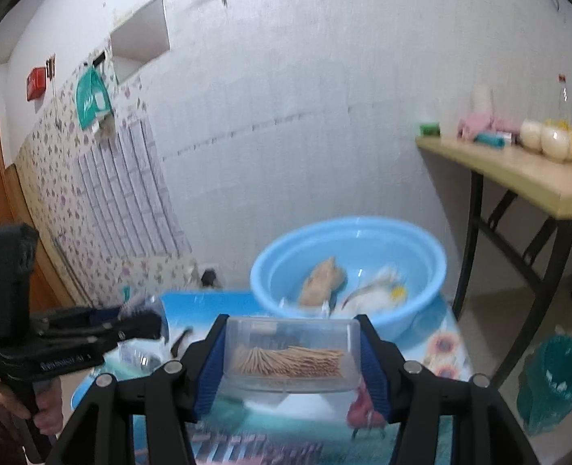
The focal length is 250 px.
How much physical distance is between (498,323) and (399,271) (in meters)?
0.87

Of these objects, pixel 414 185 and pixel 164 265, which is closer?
pixel 414 185

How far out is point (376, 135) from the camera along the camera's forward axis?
67.7 cm

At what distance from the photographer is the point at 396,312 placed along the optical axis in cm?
20.0

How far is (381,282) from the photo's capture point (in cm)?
34.9

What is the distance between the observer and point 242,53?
63.1 cm

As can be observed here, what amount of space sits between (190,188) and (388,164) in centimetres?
69.4

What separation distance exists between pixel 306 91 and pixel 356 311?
0.66 meters

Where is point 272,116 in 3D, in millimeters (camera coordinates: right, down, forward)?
(-44, -362, 714)

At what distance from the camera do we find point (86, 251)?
1186 mm

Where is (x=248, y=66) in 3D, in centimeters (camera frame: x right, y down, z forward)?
(-11.9, -52.6, 65.0)

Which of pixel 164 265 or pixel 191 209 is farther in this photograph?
pixel 164 265

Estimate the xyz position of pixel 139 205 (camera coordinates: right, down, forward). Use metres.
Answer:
(-0.639, -0.127, 0.953)

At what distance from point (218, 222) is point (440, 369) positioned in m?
0.84

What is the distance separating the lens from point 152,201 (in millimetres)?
930

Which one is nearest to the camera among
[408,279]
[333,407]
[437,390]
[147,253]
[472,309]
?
[437,390]

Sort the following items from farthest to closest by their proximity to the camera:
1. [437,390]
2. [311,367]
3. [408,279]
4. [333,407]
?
[408,279], [333,407], [311,367], [437,390]

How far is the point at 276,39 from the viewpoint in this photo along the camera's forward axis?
0.60 m

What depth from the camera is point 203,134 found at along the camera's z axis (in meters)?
0.78

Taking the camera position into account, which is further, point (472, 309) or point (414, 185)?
point (472, 309)

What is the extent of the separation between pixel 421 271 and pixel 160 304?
0.32 meters

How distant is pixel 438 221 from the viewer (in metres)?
0.74

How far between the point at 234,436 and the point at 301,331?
0.668 feet
